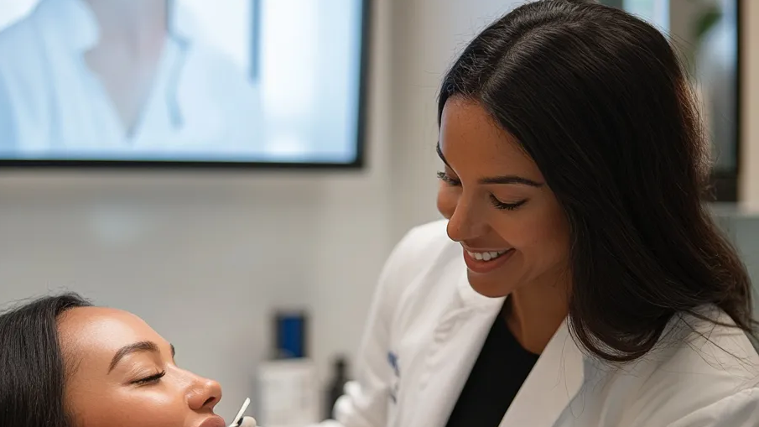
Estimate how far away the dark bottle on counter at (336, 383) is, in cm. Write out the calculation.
Opposite edges: (344, 356), (328, 419)
True size ≈ 14.7 cm
Apparent size = sqrt((344 - 328)^2 + (419 - 356)^2) = 65 px
Focal length ≈ 1070 px
Depth = focal length * true size / apparent size = 1070 * 14.7 / 65 = 242.0 cm
